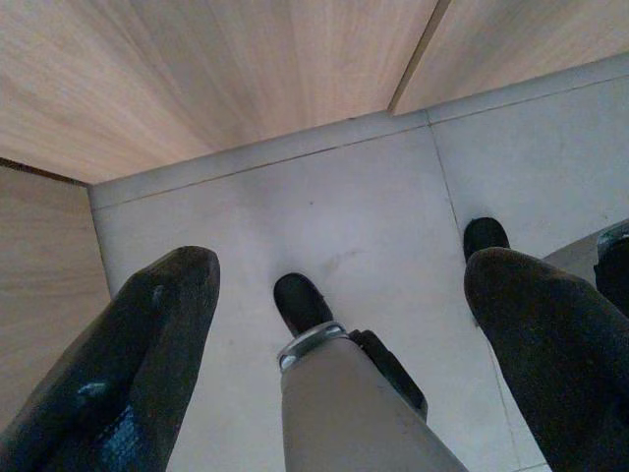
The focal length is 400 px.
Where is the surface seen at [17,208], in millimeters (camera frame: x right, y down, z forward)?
(-347, -29, 462)

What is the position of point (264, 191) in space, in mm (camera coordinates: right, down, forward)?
(-82, -69, 644)

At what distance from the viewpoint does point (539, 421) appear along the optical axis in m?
0.07

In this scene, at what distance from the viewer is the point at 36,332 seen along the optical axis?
1.493 feet

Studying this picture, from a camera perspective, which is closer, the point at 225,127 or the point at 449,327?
the point at 225,127

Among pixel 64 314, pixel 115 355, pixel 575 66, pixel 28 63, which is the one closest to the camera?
pixel 115 355

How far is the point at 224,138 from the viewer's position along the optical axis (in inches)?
21.90

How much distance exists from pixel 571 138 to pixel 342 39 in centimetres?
48.9

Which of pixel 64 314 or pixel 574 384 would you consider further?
pixel 64 314

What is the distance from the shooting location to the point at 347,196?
64.6cm

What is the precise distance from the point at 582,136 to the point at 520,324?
0.72 m

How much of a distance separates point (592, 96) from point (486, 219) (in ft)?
0.90

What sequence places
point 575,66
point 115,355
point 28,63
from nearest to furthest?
point 115,355
point 28,63
point 575,66

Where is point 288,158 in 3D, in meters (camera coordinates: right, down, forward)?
(-0.044, -0.121, 0.644)

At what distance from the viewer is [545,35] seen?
462mm

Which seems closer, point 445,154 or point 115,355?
point 115,355

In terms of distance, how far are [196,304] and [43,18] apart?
0.864ft

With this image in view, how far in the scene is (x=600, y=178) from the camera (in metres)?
0.65

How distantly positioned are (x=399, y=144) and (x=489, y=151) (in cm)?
15.0

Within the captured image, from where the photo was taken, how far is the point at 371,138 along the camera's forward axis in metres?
0.65

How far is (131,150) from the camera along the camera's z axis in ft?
1.68

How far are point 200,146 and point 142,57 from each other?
0.25 m

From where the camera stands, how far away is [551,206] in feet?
2.13
